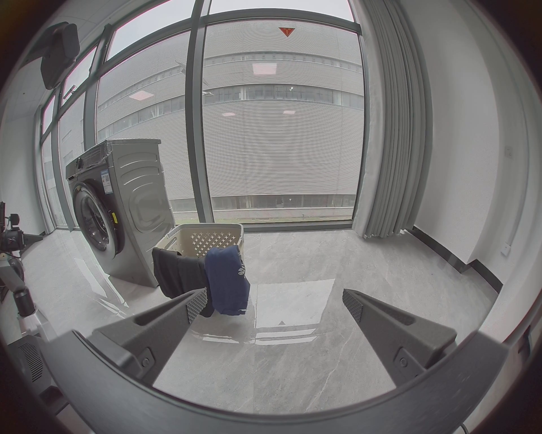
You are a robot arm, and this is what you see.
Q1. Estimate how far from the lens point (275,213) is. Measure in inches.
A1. Approx. 54.3 in.

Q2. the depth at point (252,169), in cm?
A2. Approx. 120.9 cm.

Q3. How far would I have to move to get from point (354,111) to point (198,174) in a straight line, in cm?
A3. Approx. 144.7 cm.

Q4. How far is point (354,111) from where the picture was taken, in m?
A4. Approx. 1.023 m.

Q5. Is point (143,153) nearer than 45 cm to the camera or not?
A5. No.

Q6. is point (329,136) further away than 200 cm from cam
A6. No.

